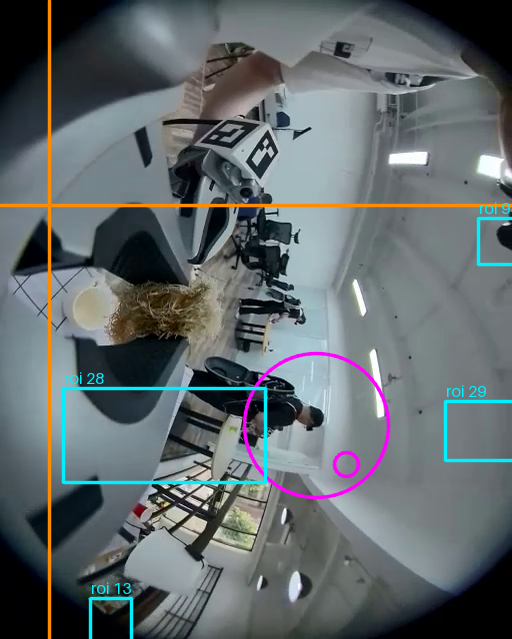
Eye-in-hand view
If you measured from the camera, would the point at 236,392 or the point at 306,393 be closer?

the point at 236,392

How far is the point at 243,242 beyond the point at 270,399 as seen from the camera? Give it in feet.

about 6 feet

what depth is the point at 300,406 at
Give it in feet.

about 4 feet

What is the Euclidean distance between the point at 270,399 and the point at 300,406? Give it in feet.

about 1 foot

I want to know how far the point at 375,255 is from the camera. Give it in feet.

about 12 feet

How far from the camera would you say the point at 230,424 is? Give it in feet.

about 5 feet

